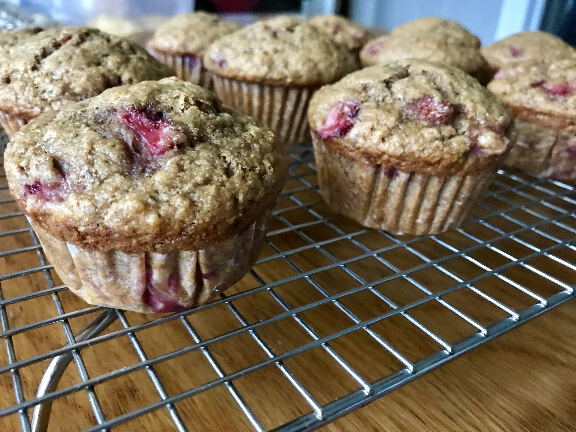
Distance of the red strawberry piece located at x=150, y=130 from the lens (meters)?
0.176 m
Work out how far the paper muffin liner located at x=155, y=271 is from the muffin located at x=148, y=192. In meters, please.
0.024 m
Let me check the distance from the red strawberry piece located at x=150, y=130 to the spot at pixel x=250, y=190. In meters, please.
0.032 m
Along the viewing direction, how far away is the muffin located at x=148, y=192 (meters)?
0.164 m
